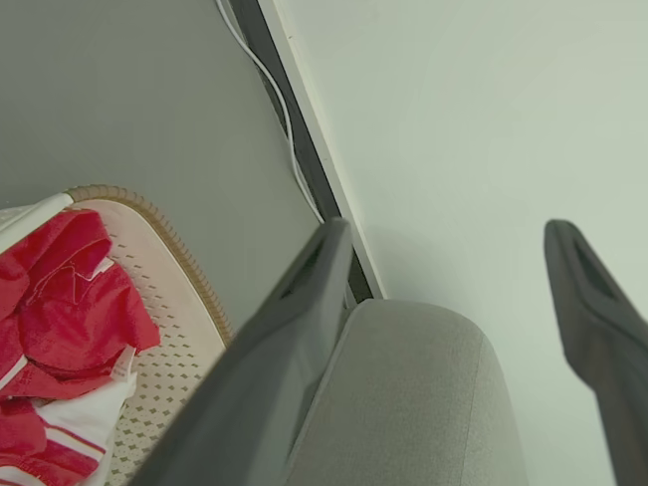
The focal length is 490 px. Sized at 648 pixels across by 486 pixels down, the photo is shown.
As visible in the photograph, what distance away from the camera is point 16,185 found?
0.433 m

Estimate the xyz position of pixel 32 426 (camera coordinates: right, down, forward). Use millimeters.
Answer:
(-201, 128, 390)

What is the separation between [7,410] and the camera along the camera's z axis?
381mm

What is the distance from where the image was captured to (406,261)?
83.7 centimetres

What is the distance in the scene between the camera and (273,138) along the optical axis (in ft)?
2.328

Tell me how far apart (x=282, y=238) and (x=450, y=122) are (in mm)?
294

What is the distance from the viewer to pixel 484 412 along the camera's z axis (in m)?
0.592

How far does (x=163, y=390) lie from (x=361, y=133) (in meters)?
0.406

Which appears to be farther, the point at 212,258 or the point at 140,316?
the point at 212,258

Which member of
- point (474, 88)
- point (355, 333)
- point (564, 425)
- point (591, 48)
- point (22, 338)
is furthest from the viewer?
point (564, 425)

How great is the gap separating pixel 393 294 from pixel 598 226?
15.49 inches

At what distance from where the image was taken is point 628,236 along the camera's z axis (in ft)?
2.048

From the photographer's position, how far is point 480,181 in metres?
0.669

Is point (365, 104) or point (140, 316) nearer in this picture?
point (140, 316)

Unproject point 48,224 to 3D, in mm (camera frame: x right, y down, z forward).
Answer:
(-183, -14, 370)

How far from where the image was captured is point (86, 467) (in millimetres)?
433

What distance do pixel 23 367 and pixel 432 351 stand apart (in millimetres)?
426

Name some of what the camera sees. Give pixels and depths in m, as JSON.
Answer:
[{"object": "seat", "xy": [400, 443], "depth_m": 0.551}, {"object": "basket", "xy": [176, 334], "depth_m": 0.457}]
